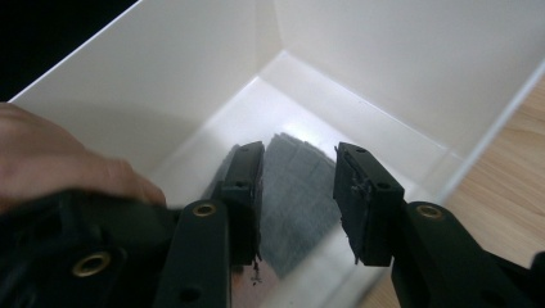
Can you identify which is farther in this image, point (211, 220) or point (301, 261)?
point (301, 261)

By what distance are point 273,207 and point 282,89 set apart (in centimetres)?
12.7

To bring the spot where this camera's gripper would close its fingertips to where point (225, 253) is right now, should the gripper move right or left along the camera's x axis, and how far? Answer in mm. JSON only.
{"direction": "left", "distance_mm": 18}

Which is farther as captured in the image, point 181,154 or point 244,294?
point 181,154

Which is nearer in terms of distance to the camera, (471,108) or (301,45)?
(471,108)

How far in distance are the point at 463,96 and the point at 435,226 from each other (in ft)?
0.562

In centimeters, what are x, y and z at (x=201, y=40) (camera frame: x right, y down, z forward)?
(-5.9, -9.7, 23.5)

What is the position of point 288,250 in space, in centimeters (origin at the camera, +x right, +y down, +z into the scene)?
(1.4, 7.9, 23.0)

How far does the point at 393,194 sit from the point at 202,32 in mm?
214

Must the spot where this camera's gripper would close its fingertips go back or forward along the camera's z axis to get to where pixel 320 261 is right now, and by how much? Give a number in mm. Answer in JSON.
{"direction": "forward", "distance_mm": 112}

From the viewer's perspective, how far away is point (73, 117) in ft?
0.644

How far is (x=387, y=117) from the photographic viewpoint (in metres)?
0.265

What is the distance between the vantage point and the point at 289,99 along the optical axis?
291mm

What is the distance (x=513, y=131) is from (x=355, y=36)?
6.52 inches

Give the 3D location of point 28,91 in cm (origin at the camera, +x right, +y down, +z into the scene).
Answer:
(-14.9, -3.9, 17.0)

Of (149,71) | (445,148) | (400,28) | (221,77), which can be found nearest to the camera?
(400,28)

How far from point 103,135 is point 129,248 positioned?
19.2 centimetres

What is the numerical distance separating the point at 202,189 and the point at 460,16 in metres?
0.233

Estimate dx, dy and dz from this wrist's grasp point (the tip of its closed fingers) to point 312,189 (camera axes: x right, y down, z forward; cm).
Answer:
(2.8, 2.2, 13.5)

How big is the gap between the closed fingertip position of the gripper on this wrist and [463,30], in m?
0.140

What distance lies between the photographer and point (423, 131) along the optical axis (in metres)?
0.248

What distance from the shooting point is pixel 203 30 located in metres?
0.231

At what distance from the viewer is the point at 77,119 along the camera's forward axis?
19.9cm

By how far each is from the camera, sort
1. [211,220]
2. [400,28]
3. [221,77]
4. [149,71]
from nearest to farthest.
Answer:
[211,220] < [400,28] < [149,71] < [221,77]

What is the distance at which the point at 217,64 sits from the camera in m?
0.264

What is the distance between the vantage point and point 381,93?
0.253 meters

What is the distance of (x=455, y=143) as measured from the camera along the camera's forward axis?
0.230 m
